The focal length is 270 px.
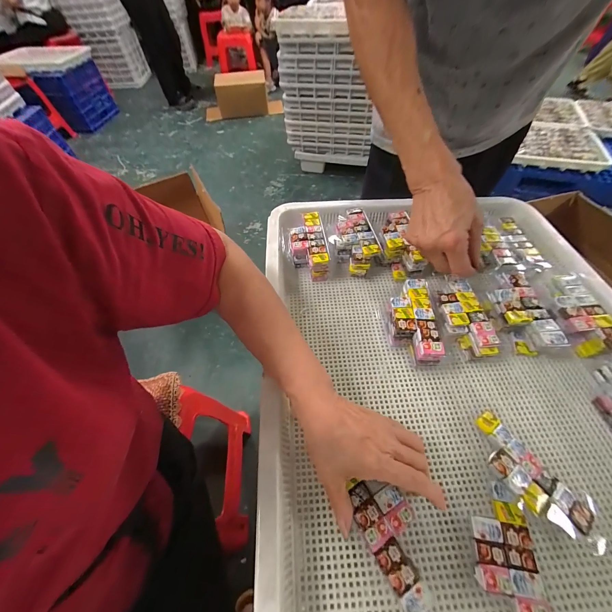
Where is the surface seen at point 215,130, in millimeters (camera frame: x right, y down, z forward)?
(-740, -1433, 2203)

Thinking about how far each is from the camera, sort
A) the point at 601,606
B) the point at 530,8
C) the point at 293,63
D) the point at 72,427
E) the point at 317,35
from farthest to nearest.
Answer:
the point at 293,63 → the point at 317,35 → the point at 530,8 → the point at 601,606 → the point at 72,427

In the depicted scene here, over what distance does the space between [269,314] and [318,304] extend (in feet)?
0.448

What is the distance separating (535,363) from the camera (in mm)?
361

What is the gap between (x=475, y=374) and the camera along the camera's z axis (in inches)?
13.91

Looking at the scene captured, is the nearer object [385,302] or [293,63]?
[385,302]

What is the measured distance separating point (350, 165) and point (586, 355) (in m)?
1.777

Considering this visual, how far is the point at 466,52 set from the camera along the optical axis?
391 mm

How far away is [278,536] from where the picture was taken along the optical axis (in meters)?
0.233

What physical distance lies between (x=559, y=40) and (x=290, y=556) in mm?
690

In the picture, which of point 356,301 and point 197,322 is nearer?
point 356,301

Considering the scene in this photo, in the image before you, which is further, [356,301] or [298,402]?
[356,301]

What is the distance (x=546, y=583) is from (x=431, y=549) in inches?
3.89

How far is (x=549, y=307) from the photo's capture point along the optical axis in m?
0.372

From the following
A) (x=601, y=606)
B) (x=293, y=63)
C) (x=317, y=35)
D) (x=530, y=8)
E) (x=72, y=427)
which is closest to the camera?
(x=72, y=427)

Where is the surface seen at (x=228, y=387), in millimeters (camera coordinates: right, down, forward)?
(-310, 325, 1077)

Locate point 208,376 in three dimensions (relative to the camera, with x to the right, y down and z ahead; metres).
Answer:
(-0.399, 0.287, 1.100)

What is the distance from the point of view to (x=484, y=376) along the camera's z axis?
0.352 m

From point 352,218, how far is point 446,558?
1.481 ft

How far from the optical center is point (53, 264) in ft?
0.520

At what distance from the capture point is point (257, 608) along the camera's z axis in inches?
7.89

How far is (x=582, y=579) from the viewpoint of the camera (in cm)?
24.1

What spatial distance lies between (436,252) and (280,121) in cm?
250.3
